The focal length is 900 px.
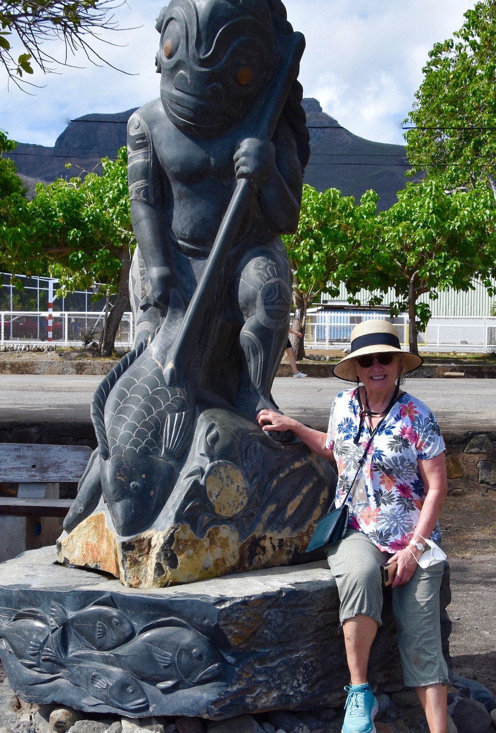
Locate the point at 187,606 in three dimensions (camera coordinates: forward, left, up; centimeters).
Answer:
(283, 19, -75)

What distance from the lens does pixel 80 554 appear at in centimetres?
331

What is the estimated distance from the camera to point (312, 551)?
3.20 m

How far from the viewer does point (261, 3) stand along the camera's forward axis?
3319mm

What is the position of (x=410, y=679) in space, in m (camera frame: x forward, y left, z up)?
(2.85, -0.51, -0.98)

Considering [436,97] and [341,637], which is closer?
[341,637]

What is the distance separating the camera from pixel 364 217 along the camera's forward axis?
56.8ft

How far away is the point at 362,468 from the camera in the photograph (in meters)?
2.97

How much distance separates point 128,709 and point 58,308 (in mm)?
22824

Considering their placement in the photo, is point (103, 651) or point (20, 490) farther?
point (20, 490)

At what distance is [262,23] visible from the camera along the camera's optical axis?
3.33 meters

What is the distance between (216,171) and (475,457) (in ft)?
15.3

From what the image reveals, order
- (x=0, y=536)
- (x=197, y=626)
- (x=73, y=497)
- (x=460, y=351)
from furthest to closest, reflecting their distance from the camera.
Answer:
(x=460, y=351), (x=73, y=497), (x=0, y=536), (x=197, y=626)

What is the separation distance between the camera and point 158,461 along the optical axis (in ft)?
10.3

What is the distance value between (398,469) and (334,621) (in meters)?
0.54

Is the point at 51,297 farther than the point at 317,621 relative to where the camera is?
Yes

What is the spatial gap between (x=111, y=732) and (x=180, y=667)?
345 millimetres

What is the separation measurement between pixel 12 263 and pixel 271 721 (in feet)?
51.0

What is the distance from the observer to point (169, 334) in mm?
3380

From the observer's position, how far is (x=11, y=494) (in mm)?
7066

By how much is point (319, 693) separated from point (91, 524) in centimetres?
100

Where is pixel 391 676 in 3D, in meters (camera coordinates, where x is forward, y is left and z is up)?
(3.19, -0.50, -1.08)

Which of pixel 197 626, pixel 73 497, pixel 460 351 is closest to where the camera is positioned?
pixel 197 626
